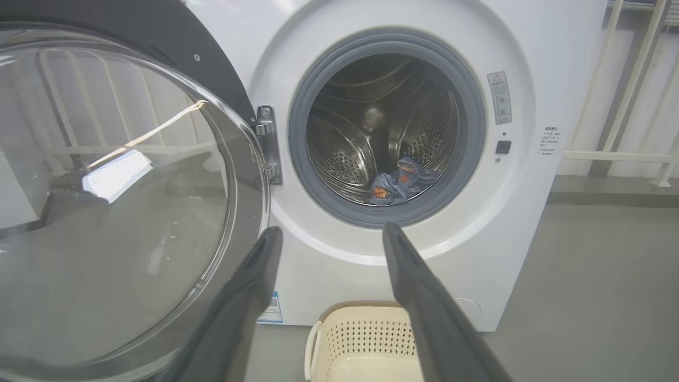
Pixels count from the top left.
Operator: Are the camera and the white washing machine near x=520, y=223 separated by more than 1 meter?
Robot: No
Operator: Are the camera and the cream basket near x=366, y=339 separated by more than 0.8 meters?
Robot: No
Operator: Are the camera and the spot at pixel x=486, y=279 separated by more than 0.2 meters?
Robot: Yes
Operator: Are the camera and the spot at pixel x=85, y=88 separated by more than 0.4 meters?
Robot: No
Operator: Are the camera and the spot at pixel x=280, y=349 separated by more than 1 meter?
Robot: No
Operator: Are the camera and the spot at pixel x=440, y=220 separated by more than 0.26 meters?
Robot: Yes
